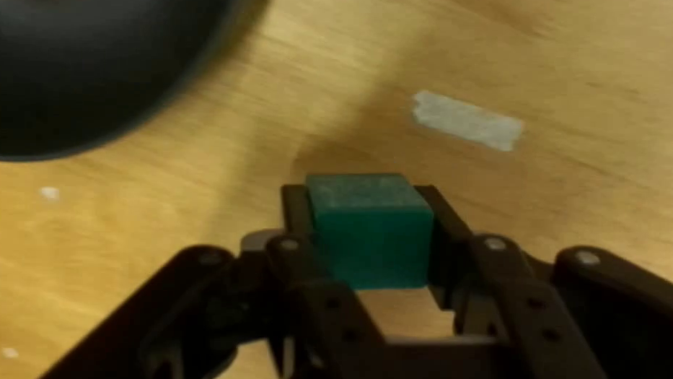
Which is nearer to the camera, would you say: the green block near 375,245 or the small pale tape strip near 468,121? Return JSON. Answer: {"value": "green block"}
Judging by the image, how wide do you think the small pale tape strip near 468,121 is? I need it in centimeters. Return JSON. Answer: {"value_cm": 1.3}
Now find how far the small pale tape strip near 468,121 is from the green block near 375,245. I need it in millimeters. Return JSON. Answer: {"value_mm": 83}
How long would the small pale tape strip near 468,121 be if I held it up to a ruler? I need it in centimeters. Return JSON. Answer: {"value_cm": 4.2}
